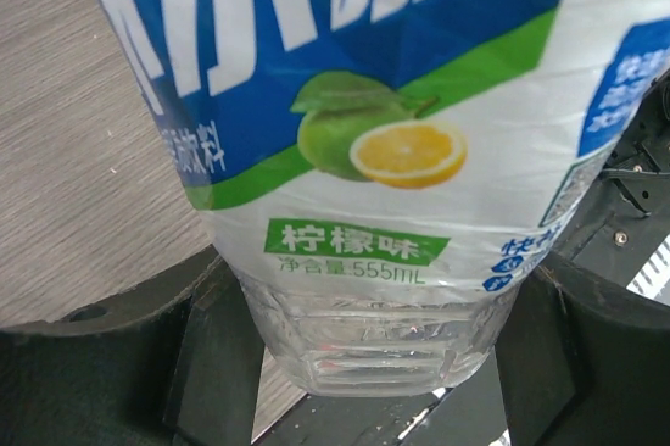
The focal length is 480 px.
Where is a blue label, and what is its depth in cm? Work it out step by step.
Location: (642, 54)
Edge pixels: (585, 153), (662, 19)
Span in the image = sqrt((662 - 585)^2 + (153 - 19)^2) = 155 px
True span: about 1.9 cm
Depth = focal length * true span / span in the image = 480 * 1.9 / 155 = 5.9 cm
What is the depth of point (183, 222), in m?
0.284
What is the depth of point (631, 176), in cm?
36.4
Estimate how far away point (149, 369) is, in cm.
6.8
